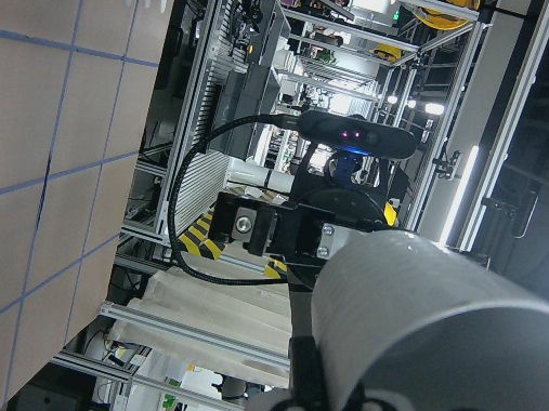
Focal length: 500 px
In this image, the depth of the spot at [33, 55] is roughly 763 millimetres.
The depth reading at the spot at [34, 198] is 903 millimetres.
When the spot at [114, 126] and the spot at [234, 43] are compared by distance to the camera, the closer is the spot at [114, 126].
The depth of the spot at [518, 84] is 1287 millimetres.
